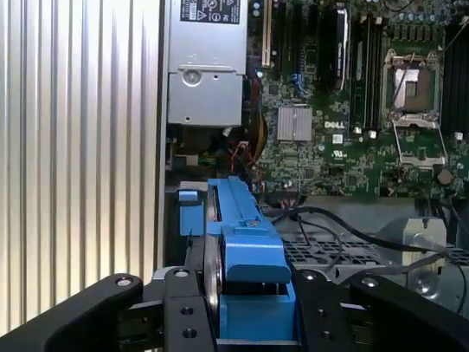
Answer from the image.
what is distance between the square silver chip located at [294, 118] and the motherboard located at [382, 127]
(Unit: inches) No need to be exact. about 5in
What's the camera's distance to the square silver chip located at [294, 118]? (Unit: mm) about 442mm
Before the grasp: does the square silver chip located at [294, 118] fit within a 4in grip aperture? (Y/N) Y
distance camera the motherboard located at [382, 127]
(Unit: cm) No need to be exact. about 45cm
